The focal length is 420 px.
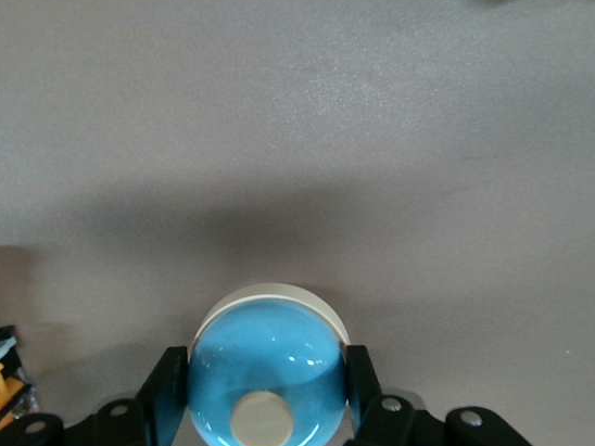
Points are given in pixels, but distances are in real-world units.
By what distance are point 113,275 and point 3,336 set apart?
0.049m

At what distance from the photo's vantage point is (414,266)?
163 millimetres

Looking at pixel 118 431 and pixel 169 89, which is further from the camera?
pixel 169 89

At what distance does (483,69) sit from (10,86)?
0.573 feet

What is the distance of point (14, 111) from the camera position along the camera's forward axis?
0.506 ft

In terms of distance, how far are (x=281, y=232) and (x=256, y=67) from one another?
0.062m

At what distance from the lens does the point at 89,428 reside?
0.113m

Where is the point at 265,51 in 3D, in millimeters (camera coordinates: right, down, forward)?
(-12, -62, 150)

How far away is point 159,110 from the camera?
0.154 m

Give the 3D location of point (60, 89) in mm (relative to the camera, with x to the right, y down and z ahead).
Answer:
(-88, -50, 153)

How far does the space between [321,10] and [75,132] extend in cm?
10.2

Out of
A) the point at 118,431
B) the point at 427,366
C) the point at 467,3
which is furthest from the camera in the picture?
the point at 427,366

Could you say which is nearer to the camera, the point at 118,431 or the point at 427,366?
the point at 118,431

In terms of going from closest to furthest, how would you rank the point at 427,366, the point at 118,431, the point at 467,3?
the point at 118,431 → the point at 467,3 → the point at 427,366

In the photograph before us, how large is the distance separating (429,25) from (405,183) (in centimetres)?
5.7

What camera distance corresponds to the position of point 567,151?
0.155 m

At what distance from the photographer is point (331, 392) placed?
5.54 inches

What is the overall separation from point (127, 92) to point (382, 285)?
121 millimetres

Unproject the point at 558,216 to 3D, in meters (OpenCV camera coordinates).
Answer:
(0.099, -0.002, 0.159)

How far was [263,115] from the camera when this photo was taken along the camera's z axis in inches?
6.05

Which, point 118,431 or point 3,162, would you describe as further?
point 3,162

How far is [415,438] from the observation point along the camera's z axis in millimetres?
106

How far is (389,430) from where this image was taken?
0.103m
